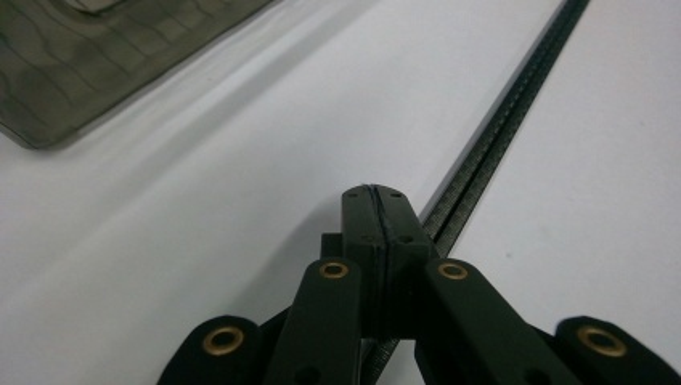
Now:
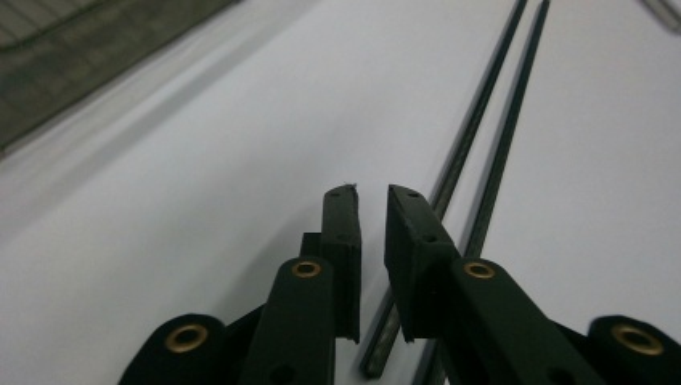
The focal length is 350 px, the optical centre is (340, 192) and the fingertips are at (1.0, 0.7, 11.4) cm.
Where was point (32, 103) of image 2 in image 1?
[107, 80]
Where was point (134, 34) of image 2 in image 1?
[214, 6]
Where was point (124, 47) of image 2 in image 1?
[202, 20]
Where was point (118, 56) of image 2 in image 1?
[195, 31]
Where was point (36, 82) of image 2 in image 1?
[110, 56]
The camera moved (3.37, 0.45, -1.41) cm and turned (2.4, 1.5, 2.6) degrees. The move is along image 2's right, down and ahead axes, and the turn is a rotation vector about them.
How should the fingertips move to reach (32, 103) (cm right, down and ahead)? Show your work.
Match in image 1: (107, 80)
Lens distortion: small
Corrected for the turn = (107, 80) rotated by (-2.4, -1.5, -2.6) degrees = (92, 105)
Shift in x = 92 − 32 = 60 px
Pixels from centre = 92 − 340 = -248 px
Depth = (focal length × move right − pixels from centre × move ahead) / shift = (350 × 3.37 − (-248) × (-1.41)) / 60 = (1179.5 − 349.68) / 60 = 829.82 / 60 = 13.8 cm
Right of the camera ≈ -12.3 cm
Down from the camera ≈ -3.6 cm
From the fingertips = (right, down, depth) − fingertips = (-12.3, -3.6, 13.8) − (1.0, 0.7, 11.4) = (-13.3, -4.3, 2.4) cm
Between the fingers? no
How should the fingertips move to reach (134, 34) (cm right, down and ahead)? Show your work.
Match in image 1: (214, 6)
Lens distortion: small
Corrected for the turn = (214, 6) rotated by (-2.4, -1.5, -2.6) degrees = (198, 29)
Shift in x = 198 − 134 = 64 px
Pixels from centre = 198 − 340 = -142 px
Depth = (focal length × move right − pixels from centre × move ahead) / shift = (350 × 3.37 − (-142) × (-1.41)) / 64 = (1179.5 − 200.22) / 64 = 979.28 / 64 = 15.3 cm
Right of the camera = (x − centre x) × depth / focal length = (134 − 340) × 15.3 / 350 = -9.0 cm
Down from the camera = (y − centre y) × depth / focal length = (34 − 192) × 15.3 / 350 = -6.9 cm
From the fingertips = (right, down, depth) − fingertips = (-9.0, -6.9, 15.3) − (1.0, 0.7, 11.4) = (-10.0, -7.6, 3.9) cm
Between the fingers? no
